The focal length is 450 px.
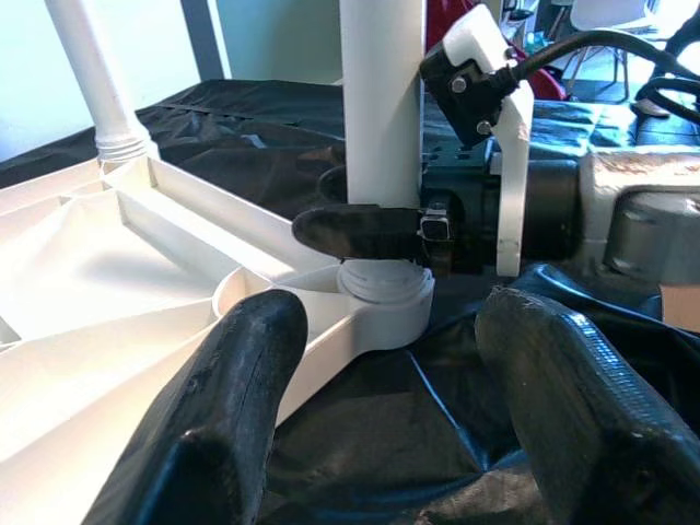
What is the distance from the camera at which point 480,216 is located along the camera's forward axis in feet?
0.644

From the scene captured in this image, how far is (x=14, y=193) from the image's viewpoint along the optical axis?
0.336 metres

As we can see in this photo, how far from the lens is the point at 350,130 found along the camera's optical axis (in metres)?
0.197

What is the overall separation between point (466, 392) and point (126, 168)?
1.076ft

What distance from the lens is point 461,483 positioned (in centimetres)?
17.7

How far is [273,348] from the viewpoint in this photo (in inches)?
3.14

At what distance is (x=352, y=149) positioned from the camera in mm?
200

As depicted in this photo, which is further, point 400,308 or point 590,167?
point 400,308

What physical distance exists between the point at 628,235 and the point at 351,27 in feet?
0.458

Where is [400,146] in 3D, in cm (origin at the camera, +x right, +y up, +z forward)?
(2.0, 5.1, 19.2)

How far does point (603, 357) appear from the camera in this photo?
0.221 ft

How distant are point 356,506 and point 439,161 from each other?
0.153 metres

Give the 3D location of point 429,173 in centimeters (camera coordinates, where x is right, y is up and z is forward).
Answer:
(3.4, 4.1, 20.4)

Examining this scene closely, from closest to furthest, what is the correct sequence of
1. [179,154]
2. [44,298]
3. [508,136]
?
1. [508,136]
2. [44,298]
3. [179,154]

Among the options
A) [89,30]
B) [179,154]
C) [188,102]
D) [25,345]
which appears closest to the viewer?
[25,345]

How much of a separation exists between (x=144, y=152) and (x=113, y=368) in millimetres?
240

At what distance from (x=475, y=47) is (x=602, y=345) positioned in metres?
0.132

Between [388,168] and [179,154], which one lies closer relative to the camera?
[388,168]

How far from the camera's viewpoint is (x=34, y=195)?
1.115 feet

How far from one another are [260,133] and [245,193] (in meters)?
0.136

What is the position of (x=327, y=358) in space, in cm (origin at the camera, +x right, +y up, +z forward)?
(-1.3, -4.6, 21.5)

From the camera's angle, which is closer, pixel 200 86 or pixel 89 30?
pixel 89 30

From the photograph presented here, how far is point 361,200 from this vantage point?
0.210 metres
